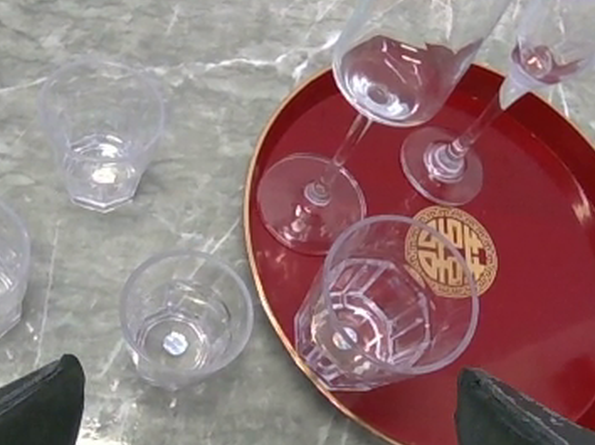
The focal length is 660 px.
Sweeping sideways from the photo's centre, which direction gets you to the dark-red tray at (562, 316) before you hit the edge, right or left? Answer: right
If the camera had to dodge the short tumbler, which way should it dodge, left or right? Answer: right
